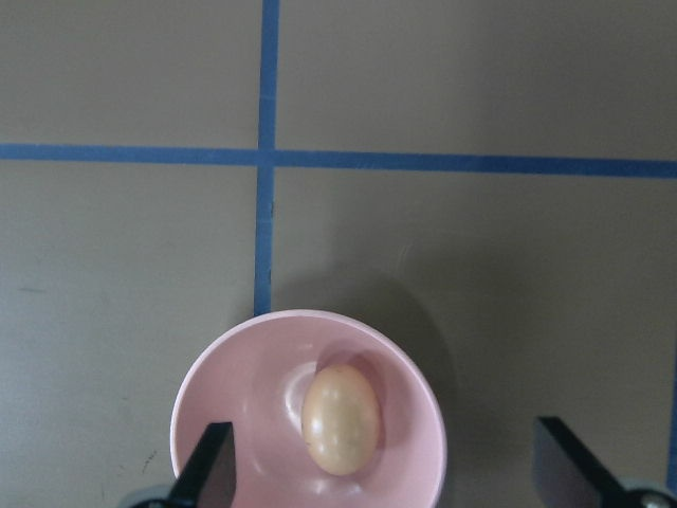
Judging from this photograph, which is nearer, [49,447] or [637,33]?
[637,33]

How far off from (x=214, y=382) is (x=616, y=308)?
22.2 cm

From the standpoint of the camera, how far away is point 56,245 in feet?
0.977

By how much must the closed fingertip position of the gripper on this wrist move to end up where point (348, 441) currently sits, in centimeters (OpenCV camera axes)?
(-0.9, 4.0, 9.5)

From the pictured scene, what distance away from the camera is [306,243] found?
284mm

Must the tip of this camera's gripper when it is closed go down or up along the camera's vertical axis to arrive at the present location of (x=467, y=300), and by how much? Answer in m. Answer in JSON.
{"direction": "up", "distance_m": 0.032}

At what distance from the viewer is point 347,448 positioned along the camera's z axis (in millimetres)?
255

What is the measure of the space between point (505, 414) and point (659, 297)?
0.351 ft

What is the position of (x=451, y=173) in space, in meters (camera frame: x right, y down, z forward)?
(0.061, -0.045, 0.276)

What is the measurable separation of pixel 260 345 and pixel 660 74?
0.851ft

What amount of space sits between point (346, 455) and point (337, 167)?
157 millimetres

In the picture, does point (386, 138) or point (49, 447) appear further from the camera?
point (49, 447)

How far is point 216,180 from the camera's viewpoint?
287 mm

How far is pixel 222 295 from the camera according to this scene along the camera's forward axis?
0.950ft

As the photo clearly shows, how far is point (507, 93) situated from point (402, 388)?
17.1cm

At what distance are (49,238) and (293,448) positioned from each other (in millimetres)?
194

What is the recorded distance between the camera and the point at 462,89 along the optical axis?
10.74 inches

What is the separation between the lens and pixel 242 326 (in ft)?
0.766

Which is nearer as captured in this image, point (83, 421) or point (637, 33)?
point (637, 33)

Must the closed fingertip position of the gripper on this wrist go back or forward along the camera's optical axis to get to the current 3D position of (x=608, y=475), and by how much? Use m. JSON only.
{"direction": "back", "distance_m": 0.048}

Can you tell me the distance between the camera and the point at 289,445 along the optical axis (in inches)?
11.04

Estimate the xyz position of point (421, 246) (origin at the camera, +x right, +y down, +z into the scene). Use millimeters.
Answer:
(45, -4, 279)

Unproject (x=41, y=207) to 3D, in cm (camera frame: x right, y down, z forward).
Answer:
(-18.4, -2.8, 29.7)

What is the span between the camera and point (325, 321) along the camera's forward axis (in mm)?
235

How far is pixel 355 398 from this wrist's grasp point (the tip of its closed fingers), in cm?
10.0
